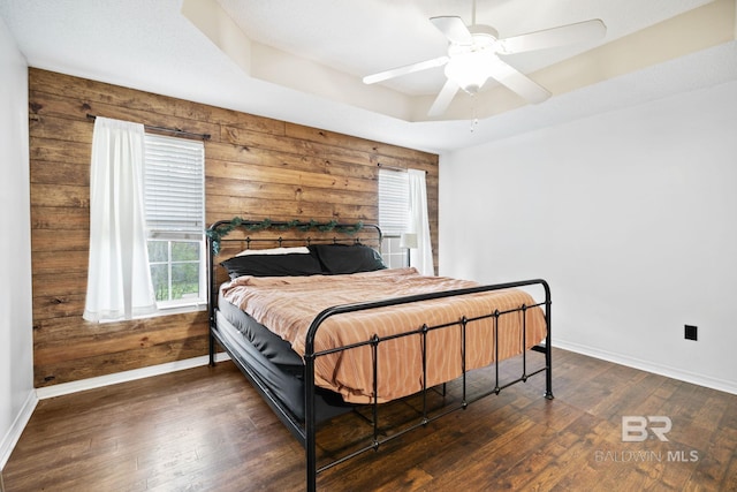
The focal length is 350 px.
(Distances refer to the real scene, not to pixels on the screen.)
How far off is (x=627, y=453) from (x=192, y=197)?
3.76 meters

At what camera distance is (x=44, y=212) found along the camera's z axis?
2.64 m

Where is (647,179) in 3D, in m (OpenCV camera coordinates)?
(2.57, -0.62, 3.19)

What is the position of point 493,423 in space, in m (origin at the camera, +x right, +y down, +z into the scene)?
(0.81, 1.15, 2.25)

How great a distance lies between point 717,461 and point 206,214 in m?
4.02

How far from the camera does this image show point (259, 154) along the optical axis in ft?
12.0

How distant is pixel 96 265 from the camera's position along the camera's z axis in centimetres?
275

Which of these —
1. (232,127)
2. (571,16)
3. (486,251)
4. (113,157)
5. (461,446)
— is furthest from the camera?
(486,251)

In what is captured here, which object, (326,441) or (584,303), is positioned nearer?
(326,441)

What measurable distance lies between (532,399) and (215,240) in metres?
2.99

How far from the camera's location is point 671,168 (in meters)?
3.04

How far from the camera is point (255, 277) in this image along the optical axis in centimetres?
307

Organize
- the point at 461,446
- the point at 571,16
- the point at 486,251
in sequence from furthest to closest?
1. the point at 486,251
2. the point at 571,16
3. the point at 461,446

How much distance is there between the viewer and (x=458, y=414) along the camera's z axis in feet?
7.76

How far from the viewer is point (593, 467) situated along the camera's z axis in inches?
71.7

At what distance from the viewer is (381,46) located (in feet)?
9.29

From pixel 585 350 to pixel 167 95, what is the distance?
15.7 feet

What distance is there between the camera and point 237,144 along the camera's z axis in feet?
11.5

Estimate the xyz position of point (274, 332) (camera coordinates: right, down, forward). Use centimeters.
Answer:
(-50, 46, 186)

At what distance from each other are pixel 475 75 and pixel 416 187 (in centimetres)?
278

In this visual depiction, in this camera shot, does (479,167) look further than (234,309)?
Yes

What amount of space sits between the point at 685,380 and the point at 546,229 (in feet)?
5.96

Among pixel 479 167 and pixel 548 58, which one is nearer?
pixel 548 58
